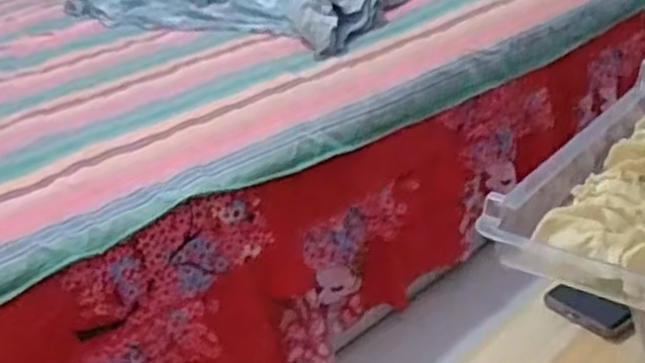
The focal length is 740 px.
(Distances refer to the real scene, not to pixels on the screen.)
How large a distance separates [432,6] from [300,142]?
2.120 feet

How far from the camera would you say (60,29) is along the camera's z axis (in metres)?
1.800

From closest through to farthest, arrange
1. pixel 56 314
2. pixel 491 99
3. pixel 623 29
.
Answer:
pixel 56 314, pixel 491 99, pixel 623 29

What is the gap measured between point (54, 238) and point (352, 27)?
80.8 centimetres

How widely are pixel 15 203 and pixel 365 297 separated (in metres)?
0.667

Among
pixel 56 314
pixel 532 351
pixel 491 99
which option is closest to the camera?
pixel 532 351

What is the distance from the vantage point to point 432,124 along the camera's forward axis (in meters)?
1.384

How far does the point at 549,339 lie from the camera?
654 mm

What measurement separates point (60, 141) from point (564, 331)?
34.24 inches

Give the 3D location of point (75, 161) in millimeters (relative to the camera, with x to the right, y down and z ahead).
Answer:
(-378, -32, 1134)

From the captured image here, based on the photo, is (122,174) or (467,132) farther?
(467,132)

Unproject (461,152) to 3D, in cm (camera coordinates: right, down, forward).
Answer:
(27.9, -6.0, 149.1)

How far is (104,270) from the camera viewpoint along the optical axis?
1001 millimetres

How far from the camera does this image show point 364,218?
1325 mm

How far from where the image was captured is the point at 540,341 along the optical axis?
65.5 cm

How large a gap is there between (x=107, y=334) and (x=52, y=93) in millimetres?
602

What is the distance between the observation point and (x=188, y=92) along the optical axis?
1.333 metres

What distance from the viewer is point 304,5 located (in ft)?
4.825

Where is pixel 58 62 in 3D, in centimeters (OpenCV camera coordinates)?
(-57.6, -26.1, 160.9)

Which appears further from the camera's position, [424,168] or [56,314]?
[424,168]

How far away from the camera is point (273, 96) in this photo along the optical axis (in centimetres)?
131.8

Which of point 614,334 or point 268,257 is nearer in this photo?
point 614,334

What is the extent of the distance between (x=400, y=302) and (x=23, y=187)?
761mm
